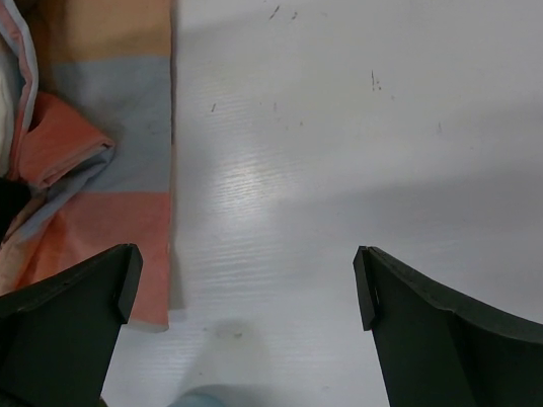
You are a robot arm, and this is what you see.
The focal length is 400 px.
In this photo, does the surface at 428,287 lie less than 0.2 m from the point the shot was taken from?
yes
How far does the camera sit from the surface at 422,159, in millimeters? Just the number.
272
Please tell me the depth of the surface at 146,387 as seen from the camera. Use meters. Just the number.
0.325
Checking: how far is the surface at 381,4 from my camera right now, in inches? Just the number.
10.6
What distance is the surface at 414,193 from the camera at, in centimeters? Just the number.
27.5
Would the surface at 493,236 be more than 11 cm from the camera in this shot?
yes
